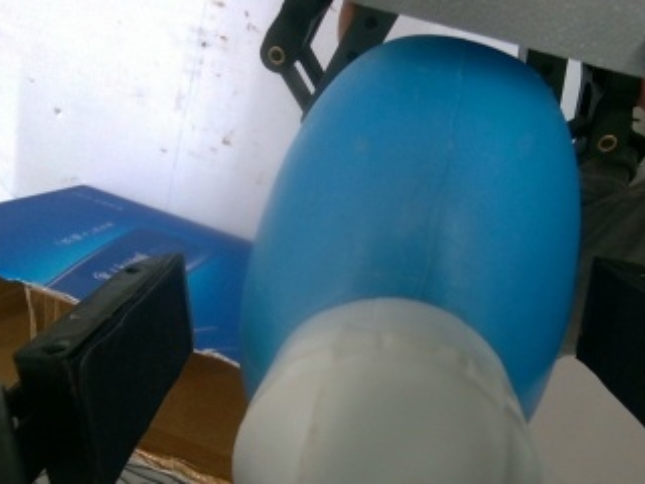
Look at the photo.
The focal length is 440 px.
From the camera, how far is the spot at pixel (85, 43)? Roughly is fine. approx. 37cm
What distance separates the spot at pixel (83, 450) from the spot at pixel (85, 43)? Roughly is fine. approx. 39cm
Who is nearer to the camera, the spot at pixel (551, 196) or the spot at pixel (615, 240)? the spot at pixel (551, 196)
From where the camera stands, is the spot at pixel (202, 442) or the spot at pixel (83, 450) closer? the spot at pixel (83, 450)
